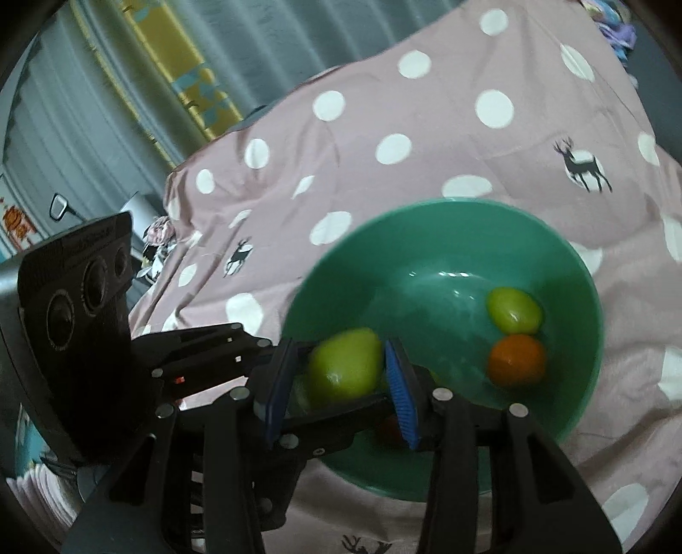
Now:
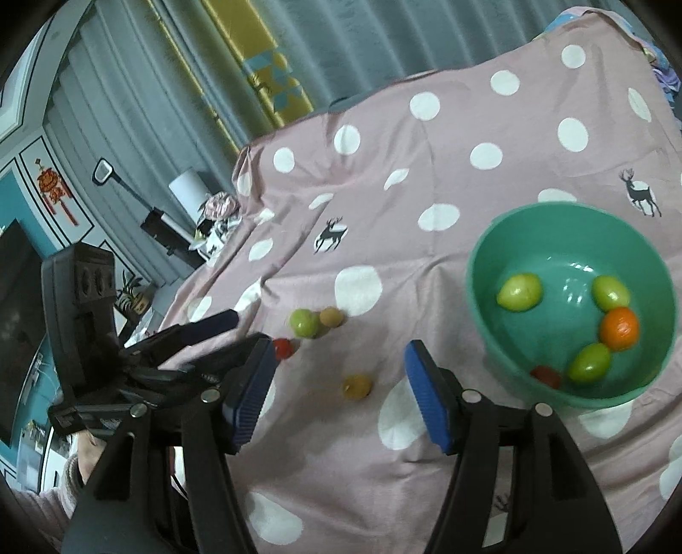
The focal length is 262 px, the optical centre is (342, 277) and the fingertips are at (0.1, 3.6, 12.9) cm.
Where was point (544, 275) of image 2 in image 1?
[426, 291]
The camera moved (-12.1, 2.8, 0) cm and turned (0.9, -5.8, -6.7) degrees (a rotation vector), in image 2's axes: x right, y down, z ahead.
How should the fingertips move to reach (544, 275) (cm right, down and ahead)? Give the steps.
Match in image 1: (426, 291)
Lens distortion: too large to triangulate
Estimated depth ≈ 22.2 cm
Right of the camera ≈ 21.8 cm
Down from the camera ≈ -0.2 cm
From the fingertips = (right, down, depth) - fingertips = (21.8, -0.2, 22.2) - (0.1, 3.6, 12.9) = (21.7, -3.8, 9.3) cm
Between the fingers? no
